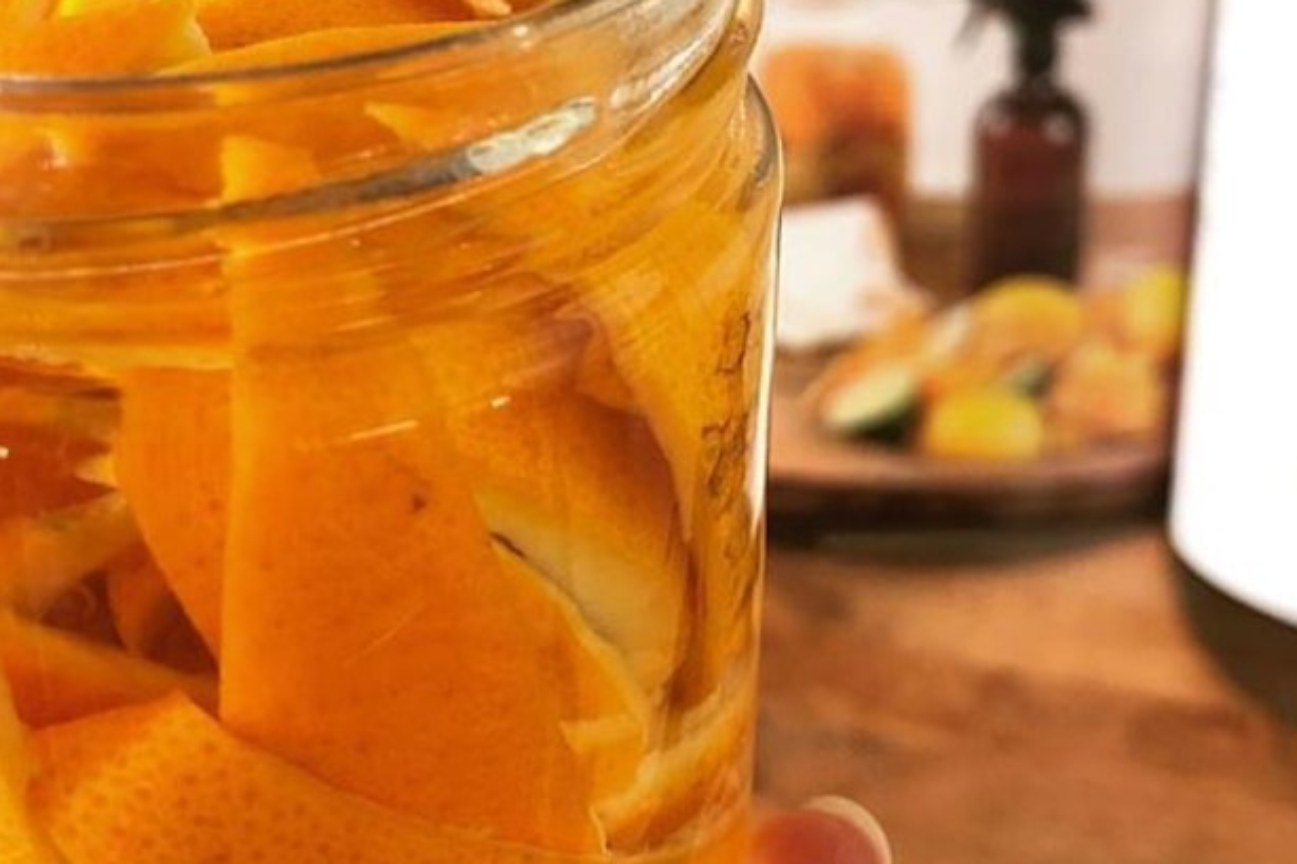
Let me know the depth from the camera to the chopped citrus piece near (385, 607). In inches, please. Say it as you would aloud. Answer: eleven inches
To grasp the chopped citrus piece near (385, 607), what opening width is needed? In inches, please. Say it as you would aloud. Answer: one inch
